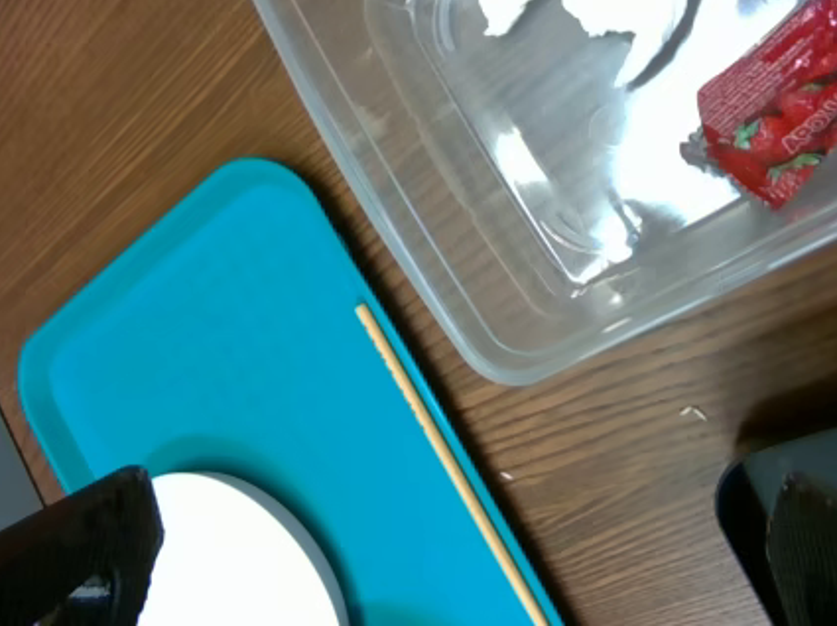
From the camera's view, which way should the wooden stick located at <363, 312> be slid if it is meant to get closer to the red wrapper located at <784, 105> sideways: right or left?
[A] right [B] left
[A]
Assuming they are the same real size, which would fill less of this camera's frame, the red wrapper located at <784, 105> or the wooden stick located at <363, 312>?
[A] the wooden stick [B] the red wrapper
[A]
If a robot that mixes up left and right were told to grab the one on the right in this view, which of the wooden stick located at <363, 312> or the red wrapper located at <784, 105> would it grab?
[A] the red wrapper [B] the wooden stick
[B]
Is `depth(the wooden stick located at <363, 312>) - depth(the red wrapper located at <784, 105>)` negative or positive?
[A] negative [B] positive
[B]
